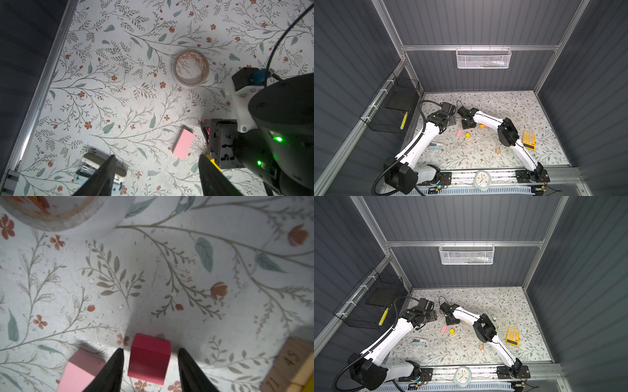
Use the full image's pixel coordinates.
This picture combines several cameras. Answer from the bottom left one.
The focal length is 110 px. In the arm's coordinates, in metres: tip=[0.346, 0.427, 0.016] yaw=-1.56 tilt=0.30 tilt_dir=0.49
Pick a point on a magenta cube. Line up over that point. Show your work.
Magenta cube: pixel (149, 358)
Going straight down, the gripper lands at: (150, 354)
Gap right in the image ≈ 0.001 m
Gap up in the image ≈ 0.004 m
Image right, in the arm's axes = (cos(yaw), sin(yaw)) = (cos(-1.56), sin(-1.56)) = (0.011, -1.000)
Image up, in the arm's axes = (-sin(yaw), cos(yaw)) = (1.000, 0.011)
Move = gap right × image right + gap up × image up = 0.001 × (0.011, -1.000) + 0.004 × (1.000, 0.011) = (0.004, -0.001) m
New position = tip + move = (0.346, 0.427) + (0.004, -0.001) = (0.350, 0.426) m
Distance to move = √(0.004² + (-0.001)²) = 0.004 m
Lined up before moving (within 0.02 m)? 0.004 < 0.02, so yes
